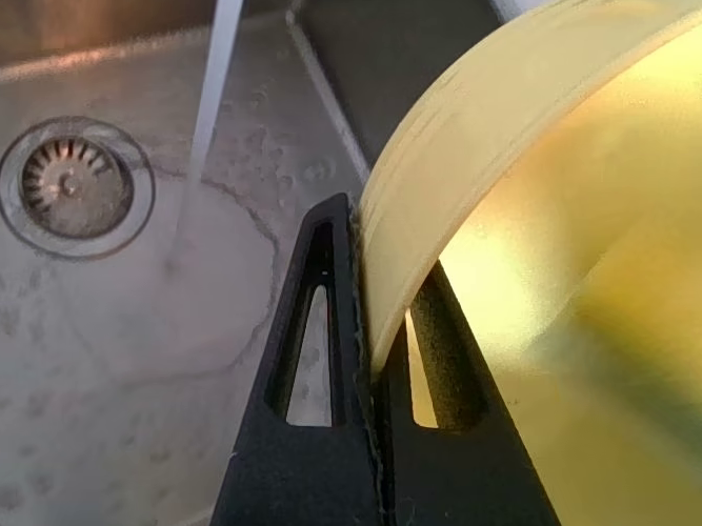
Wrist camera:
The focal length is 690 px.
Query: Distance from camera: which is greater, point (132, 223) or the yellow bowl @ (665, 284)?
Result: Point (132, 223) sits farther back.
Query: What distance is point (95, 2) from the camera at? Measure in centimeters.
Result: Somewhere near 50.9 centimeters.
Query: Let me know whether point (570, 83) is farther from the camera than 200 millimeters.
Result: No.
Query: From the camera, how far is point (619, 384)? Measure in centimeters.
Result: That's 16.8 centimeters.
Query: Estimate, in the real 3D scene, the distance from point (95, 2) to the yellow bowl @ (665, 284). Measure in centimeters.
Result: Around 48.0 centimeters.
